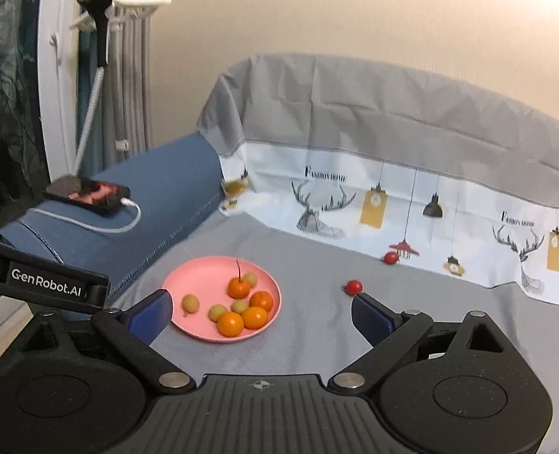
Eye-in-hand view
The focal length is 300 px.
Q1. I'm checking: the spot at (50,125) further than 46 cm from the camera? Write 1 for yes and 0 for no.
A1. 1

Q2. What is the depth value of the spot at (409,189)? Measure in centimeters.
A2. Its depth is about 74.3 cm.

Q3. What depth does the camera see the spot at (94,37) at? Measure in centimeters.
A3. 68.0 cm, roughly.

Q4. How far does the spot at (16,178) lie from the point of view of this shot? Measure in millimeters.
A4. About 1392 mm from the camera.

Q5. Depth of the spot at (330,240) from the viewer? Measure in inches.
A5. Depth: 27.2 in.

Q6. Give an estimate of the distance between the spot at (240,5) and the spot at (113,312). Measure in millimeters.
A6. 1061 mm or so.

